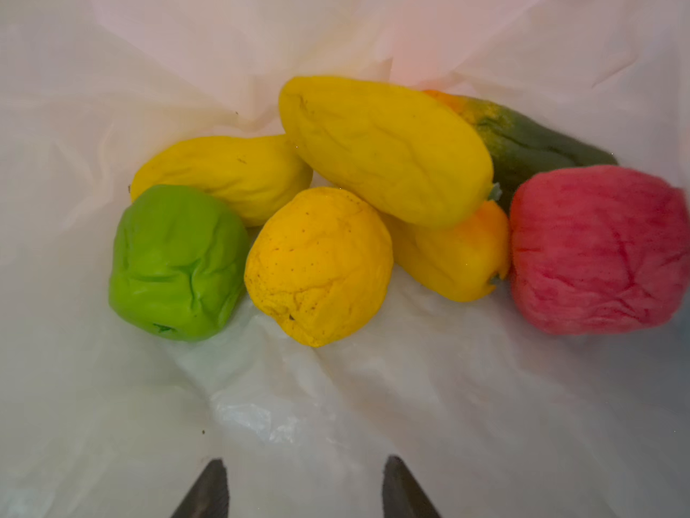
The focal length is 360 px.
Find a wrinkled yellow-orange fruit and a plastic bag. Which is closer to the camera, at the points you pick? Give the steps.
Wrinkled yellow-orange fruit: at (318, 265), depth ≈ 15.5 cm
Plastic bag: at (4, 433), depth ≈ 20.5 cm
Comparison: 15.5 < 20.5
Closer to the camera: wrinkled yellow-orange fruit
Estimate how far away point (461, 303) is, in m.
0.199
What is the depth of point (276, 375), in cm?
19.6
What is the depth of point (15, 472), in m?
0.193
